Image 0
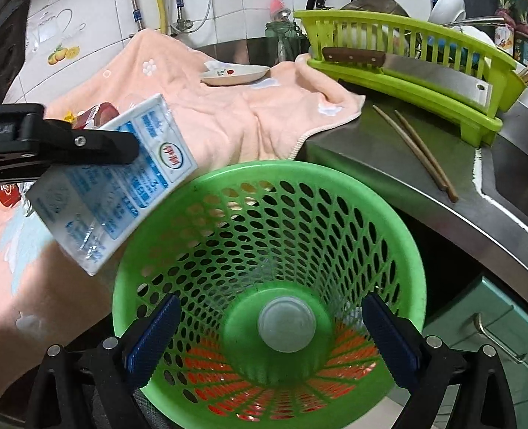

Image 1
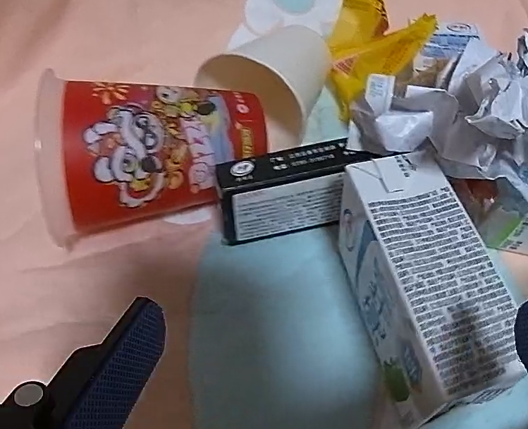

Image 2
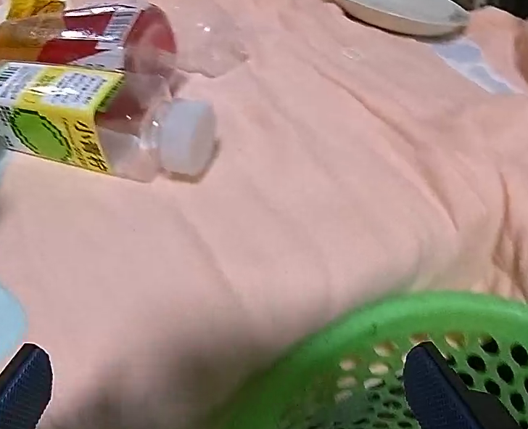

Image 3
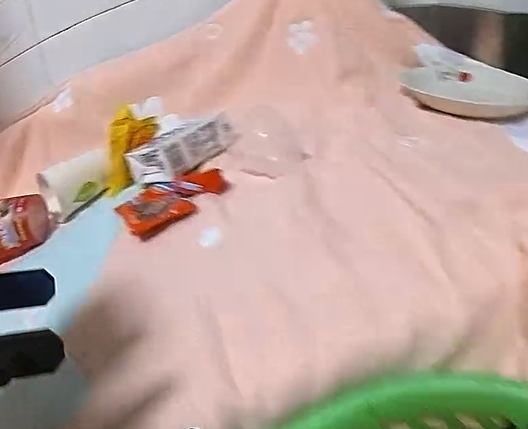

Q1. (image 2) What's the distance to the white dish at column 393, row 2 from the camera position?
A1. It's roughly 0.526 meters from the lens.

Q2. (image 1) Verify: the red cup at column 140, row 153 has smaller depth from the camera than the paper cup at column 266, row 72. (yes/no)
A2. Yes

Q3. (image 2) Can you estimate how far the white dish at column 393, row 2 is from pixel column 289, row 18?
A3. 0.186 meters or so.

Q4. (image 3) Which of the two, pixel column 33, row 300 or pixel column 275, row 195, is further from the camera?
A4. My answer is pixel column 275, row 195.

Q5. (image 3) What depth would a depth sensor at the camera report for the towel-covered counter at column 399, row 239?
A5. 0.260 meters or so.

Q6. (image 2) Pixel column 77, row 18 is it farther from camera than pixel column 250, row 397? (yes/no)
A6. Yes

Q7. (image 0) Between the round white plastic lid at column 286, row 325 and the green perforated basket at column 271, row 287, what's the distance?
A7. About 0.075 meters apart.

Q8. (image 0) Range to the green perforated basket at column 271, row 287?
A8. It's 0.392 meters away.

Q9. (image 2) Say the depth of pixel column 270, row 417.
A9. The depth is 0.198 meters.

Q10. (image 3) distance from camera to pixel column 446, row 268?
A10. The depth is 0.226 meters.

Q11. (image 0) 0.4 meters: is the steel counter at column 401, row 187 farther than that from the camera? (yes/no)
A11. No

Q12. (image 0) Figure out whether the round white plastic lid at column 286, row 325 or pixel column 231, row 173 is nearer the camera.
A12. That's pixel column 231, row 173.

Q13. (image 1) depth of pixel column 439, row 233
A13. Roughly 0.156 meters.

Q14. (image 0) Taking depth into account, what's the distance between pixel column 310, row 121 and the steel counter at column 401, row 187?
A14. Looks like 0.137 meters.

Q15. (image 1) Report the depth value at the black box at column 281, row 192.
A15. Approximately 0.207 meters.

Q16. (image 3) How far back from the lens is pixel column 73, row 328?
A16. Around 0.287 meters.

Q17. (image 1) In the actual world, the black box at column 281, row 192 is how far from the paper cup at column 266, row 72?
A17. About 0.077 meters, straight-line.

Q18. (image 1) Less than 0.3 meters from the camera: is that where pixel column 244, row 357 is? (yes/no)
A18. Yes

